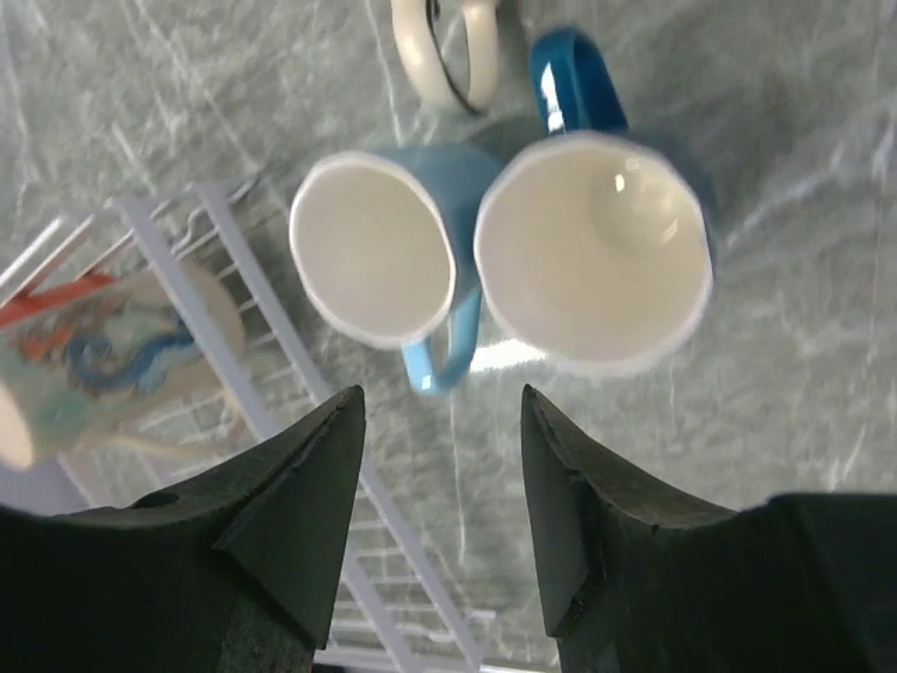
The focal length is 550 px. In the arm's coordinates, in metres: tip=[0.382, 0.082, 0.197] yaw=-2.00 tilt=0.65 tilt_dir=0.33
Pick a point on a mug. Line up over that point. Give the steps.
Mug: pixel (593, 246)
Where the gripper would land: (539, 310)
Offset right in the picture ≈ 0.013 m
Offset up in the picture ≈ 0.021 m
Picture right, in the arm's axes = (cos(yaw), sin(yaw)) = (cos(-2.00), sin(-2.00)) = (-0.416, -0.909)
Picture up, in the arm's axes = (-sin(yaw), cos(yaw)) = (0.909, -0.416)
Move = offset right × picture right + offset up × picture up = 0.013 × (-0.416, -0.909) + 0.021 × (0.909, -0.416) = (0.014, -0.021) m
New position = tip + move = (0.382, 0.082) + (0.014, -0.021) = (0.396, 0.061) m
Length of the move = √(0.014² + (-0.021)²) = 0.025 m
Lined up before the move (within 0.02 m)? 0.025 ≥ 0.02, so no
